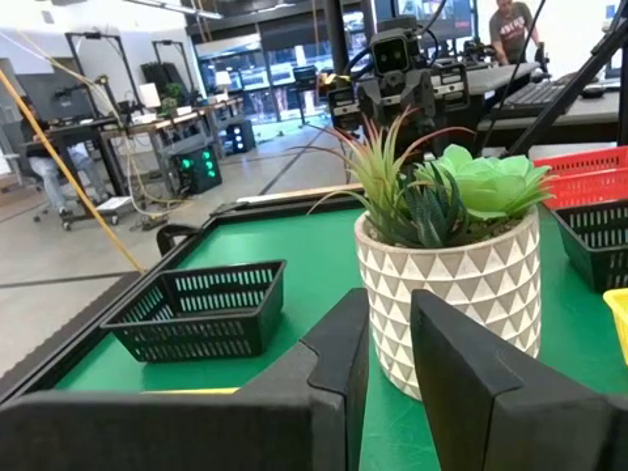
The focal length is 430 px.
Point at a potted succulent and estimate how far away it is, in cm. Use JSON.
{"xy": [445, 228], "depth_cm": 26.3}
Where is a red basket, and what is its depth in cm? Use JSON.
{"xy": [611, 174], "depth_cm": 54.7}
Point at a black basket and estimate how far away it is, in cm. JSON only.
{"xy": [192, 300], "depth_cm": 48.3}
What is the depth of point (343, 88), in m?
0.57
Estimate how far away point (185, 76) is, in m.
5.08
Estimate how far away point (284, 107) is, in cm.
518.0
